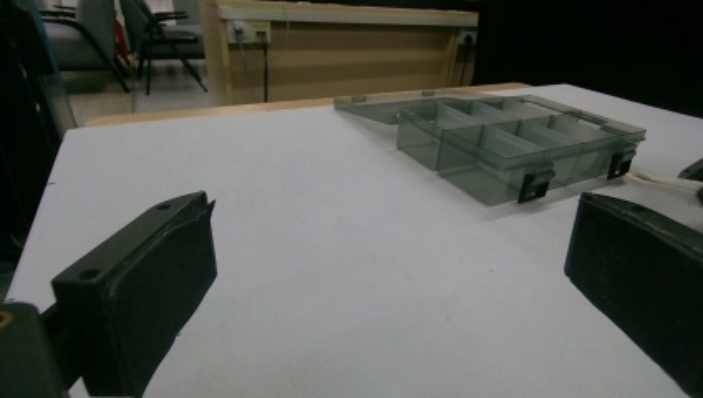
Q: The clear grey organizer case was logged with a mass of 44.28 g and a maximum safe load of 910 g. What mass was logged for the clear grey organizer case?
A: The logged mass of the case was 44.28 g.
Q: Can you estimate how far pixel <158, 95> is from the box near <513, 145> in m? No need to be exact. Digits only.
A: 2.97
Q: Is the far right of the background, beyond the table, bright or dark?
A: Very dark
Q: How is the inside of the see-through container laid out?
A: It is split by dividers into several rectangular compartments.
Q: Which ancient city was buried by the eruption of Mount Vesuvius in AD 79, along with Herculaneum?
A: Pompeii
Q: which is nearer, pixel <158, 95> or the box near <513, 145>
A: box near <513, 145>
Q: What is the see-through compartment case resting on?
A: The white tabletop
